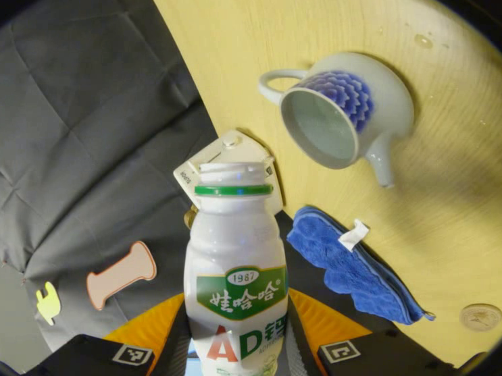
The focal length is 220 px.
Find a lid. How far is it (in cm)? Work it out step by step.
Pixel: (230, 178)
Opposite edges: (201, 178), (264, 178)
Apparent span = 264 - 201 = 63 px
Real span ≈ 3.1 cm
Distance = focal length * real span / apparent span = 220 * 3.1 / 63 = 10.8 cm
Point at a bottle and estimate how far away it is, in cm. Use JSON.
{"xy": [236, 287], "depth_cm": 9.3}
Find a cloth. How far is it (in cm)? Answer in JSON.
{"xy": [359, 276], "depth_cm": 31.6}
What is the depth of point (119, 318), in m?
0.521
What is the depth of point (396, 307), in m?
0.293
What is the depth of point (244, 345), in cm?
9.6
